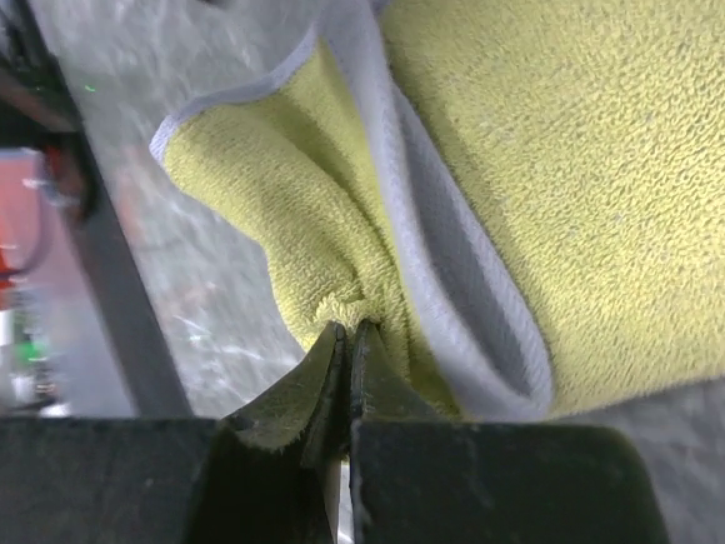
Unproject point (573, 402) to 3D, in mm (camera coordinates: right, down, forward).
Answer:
(49, 30, 113)

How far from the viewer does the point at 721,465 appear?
101 millimetres

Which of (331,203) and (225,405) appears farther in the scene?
(225,405)

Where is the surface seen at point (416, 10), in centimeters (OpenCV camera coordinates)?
(1.4, -6.5, 12.2)

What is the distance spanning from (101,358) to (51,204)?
0.16m

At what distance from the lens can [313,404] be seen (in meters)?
0.09

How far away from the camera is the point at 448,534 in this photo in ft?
0.10

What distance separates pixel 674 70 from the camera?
0.09 meters

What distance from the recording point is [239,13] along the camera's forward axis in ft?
0.64

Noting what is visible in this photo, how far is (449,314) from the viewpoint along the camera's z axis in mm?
119

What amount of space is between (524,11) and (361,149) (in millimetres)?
53

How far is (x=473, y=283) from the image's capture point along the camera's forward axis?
0.396ft

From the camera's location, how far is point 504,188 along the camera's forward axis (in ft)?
0.37

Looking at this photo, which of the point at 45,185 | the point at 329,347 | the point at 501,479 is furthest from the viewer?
the point at 45,185

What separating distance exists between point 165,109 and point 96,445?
0.862ft

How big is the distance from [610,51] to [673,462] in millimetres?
89

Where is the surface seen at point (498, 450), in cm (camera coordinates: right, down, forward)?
(0.9, 1.2, 3.2)

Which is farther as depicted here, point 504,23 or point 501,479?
point 504,23

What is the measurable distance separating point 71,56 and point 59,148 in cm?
7.6

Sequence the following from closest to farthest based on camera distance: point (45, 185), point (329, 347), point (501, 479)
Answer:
point (501, 479), point (329, 347), point (45, 185)

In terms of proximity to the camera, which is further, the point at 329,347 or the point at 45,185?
the point at 45,185

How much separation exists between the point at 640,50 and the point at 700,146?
21 mm

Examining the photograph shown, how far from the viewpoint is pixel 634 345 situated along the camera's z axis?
0.10 metres
